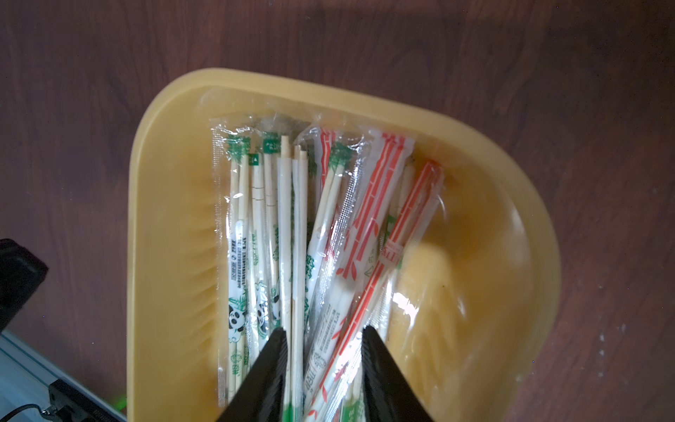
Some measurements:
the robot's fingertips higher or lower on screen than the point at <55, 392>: Higher.
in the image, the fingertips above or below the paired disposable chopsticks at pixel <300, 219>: Below.
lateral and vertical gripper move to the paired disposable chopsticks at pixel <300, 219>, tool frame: Left: 0.7 in; up: 1.1 in.
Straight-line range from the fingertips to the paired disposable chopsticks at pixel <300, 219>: 2.2 in.
